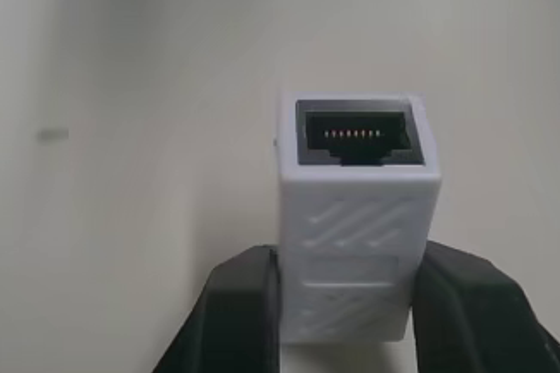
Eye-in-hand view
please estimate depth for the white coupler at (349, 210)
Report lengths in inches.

3.4 inches

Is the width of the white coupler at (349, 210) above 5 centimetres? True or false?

false

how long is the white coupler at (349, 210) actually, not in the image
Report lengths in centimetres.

3.6 centimetres

